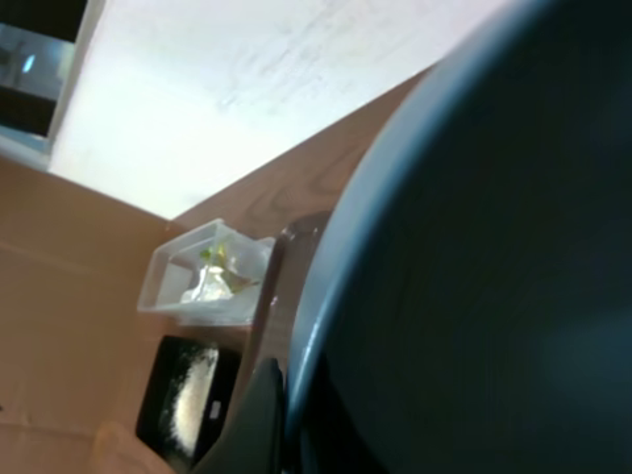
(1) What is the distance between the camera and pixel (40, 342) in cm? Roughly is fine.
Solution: 99
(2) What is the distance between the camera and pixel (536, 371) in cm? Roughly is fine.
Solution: 14
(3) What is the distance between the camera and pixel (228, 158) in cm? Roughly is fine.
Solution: 85
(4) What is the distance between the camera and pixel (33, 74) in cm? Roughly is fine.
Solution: 77
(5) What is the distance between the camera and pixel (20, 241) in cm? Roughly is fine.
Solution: 100
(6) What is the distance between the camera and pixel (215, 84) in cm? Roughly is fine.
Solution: 64
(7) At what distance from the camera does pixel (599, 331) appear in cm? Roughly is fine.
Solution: 14
